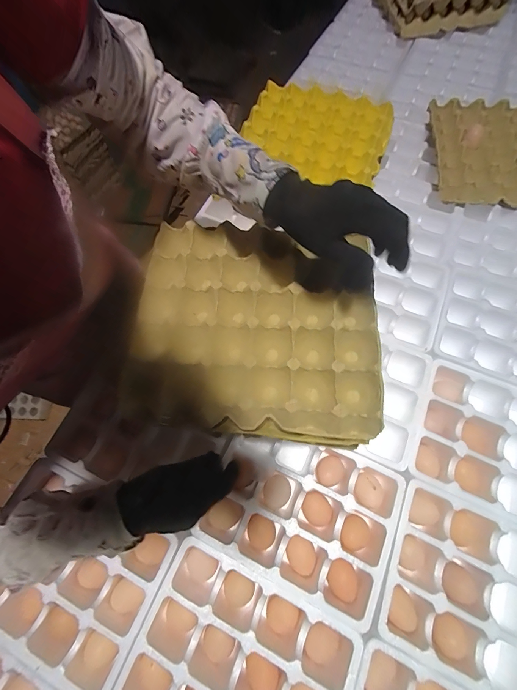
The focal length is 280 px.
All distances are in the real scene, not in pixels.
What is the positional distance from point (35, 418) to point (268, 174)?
148.9cm

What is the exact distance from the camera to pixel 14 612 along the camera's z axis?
0.358m

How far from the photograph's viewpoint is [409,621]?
35.5cm

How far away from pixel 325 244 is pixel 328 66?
0.854 metres

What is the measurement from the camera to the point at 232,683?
0.326 metres

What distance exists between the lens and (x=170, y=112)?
0.289 meters

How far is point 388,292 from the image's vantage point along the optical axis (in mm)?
495

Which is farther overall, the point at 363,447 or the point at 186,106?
the point at 363,447

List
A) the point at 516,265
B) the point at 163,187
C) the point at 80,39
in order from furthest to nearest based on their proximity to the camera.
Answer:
1. the point at 163,187
2. the point at 516,265
3. the point at 80,39

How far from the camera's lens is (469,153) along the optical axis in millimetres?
562

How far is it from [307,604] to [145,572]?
0.213 m

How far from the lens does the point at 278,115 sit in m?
0.573

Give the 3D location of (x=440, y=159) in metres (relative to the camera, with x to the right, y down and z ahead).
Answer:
(0.371, -0.378, 0.577)

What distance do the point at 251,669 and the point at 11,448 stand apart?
129.8 cm

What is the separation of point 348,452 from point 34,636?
45.4cm

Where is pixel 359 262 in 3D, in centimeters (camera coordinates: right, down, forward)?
(10.2, -8.3, 28.7)

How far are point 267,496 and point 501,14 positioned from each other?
1402 millimetres

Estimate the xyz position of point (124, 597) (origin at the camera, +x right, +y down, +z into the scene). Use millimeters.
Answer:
(-178, 336, 378)

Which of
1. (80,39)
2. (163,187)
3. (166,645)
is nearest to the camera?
(80,39)

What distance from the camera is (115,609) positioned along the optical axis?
0.363m

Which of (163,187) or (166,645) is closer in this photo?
(166,645)

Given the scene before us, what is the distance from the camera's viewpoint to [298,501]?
39.2cm

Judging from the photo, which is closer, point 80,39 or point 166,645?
point 80,39
